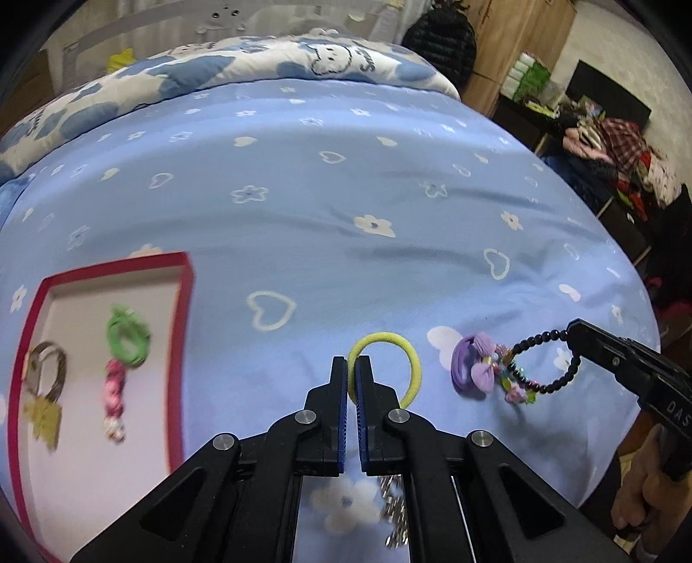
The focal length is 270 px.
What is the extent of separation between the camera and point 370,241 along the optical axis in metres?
0.245

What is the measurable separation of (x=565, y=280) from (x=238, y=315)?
39.5 centimetres

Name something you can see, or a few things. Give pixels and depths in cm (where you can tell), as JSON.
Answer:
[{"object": "yellow tag", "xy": [47, 421]}, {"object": "red box", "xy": [177, 346], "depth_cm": 15.0}, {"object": "silvery chain", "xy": [396, 507]}, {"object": "patterned quilt", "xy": [259, 65]}, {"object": "yellow hair tie", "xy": [384, 364]}, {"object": "purple bow hair tie", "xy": [473, 368]}]

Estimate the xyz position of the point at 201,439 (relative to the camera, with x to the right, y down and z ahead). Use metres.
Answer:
(-0.089, 0.085, 0.126)

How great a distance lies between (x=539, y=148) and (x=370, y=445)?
200.7cm

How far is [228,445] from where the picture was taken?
0.065 m

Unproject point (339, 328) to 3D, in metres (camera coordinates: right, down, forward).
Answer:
(-0.007, 0.023, 0.188)

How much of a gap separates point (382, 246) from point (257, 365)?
0.498 ft

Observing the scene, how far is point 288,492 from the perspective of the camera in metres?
0.050

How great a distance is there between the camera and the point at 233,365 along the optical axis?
0.159 m

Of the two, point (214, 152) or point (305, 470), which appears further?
point (214, 152)

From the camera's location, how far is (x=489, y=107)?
1425 mm

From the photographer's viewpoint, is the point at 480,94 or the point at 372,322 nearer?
the point at 372,322

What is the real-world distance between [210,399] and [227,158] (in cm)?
30.2

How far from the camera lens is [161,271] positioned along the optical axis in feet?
0.568

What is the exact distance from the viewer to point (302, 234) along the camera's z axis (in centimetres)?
23.5

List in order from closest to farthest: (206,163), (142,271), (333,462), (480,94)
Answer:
(333,462)
(142,271)
(206,163)
(480,94)

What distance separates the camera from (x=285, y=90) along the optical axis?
0.525m
